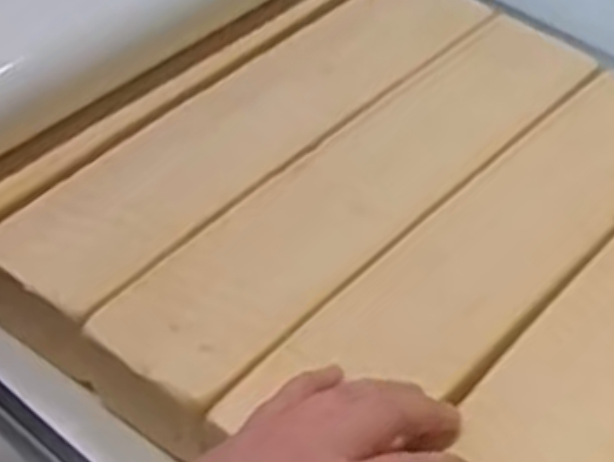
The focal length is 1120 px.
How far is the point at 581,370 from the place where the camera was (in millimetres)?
505

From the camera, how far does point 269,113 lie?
0.623 metres

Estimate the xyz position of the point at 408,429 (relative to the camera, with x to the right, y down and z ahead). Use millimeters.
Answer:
(41, 80, 448)

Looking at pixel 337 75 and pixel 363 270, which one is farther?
pixel 337 75

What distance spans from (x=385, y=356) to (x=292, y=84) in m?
0.201

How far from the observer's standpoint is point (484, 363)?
1.659 feet

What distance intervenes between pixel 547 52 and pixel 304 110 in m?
0.162

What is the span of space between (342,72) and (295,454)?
292mm

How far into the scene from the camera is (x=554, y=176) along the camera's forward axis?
0.600m

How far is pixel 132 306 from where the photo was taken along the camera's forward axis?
52.9 cm

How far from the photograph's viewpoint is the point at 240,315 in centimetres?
52.3

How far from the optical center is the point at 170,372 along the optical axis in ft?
1.637

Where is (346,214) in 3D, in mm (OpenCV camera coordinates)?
(20, -8, 578)

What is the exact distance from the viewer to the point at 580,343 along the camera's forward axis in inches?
20.37

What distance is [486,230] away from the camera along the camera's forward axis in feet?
1.861

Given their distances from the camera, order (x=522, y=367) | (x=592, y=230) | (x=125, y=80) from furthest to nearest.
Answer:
(x=125, y=80) → (x=592, y=230) → (x=522, y=367)

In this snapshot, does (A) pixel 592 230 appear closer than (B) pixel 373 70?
Yes

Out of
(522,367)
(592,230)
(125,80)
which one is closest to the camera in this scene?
(522,367)

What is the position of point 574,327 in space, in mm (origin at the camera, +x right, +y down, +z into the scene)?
(127, 45, 524)

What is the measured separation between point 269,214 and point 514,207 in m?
0.127

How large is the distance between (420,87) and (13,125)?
0.226 meters

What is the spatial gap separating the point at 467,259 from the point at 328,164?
99 millimetres
